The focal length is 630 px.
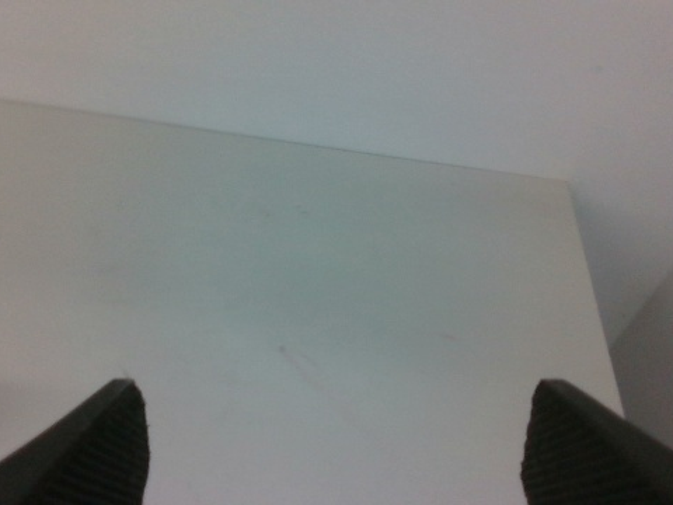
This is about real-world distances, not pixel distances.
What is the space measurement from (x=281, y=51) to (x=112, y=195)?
0.606 ft

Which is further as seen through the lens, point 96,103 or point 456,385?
point 96,103

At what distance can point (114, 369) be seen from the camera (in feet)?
1.343

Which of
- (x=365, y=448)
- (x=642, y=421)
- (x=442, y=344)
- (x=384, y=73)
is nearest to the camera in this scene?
(x=365, y=448)

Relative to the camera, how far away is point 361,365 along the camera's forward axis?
437mm

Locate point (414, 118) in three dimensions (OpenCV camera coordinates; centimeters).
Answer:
(6.9, -11.9, 56.9)

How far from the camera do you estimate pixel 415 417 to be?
1.366 feet

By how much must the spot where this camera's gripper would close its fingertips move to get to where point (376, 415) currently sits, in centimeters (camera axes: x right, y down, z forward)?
(2.5, 7.4, 29.4)

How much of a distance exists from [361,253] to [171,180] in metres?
0.175

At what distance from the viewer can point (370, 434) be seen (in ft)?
1.324

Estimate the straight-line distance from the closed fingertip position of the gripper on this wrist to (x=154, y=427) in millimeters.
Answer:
300

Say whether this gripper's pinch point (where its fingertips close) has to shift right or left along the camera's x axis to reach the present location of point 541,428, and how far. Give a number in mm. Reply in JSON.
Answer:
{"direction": "right", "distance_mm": 35}

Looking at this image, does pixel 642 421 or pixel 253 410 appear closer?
pixel 253 410

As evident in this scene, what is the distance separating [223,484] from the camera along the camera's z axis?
0.369 meters

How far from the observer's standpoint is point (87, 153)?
0.546 meters

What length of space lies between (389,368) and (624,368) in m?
0.416

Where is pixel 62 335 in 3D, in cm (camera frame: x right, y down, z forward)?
(-18.5, 5.6, 42.1)

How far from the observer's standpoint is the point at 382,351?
44.8 cm

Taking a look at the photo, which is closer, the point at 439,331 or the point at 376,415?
the point at 376,415

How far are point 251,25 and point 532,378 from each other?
34.7 cm

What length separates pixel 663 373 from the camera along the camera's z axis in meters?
0.663

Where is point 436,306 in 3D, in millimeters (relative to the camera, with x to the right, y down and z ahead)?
(75, 41, 483)

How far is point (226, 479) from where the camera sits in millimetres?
371

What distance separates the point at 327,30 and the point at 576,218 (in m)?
0.275

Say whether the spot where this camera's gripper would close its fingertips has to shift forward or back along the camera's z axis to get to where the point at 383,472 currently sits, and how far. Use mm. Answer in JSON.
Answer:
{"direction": "forward", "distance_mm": 269}

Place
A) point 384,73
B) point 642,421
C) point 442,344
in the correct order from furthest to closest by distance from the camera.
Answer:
1. point 642,421
2. point 384,73
3. point 442,344

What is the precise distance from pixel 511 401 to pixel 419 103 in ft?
0.869
